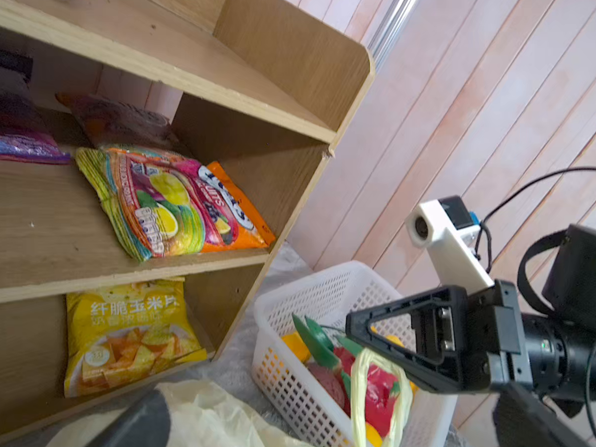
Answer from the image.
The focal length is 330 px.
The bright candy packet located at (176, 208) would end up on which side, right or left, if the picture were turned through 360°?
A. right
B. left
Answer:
B.
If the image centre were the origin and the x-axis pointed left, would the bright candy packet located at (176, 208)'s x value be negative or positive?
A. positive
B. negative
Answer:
A.
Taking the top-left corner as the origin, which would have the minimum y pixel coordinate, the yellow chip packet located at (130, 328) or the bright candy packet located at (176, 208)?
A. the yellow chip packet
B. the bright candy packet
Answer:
B.
